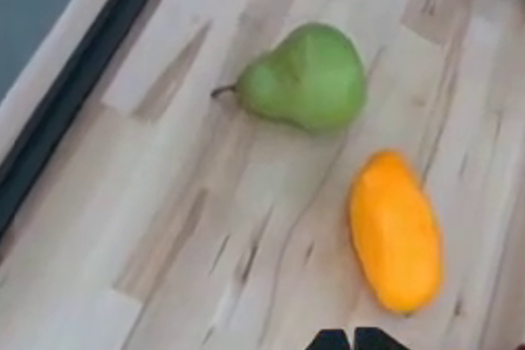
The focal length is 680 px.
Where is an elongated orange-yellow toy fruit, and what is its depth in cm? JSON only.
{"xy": [394, 228], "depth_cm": 44.9}
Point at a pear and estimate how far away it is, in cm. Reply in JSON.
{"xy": [296, 88], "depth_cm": 45.8}
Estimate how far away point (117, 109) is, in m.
0.47
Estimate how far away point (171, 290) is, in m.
0.43
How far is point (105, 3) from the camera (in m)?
0.48
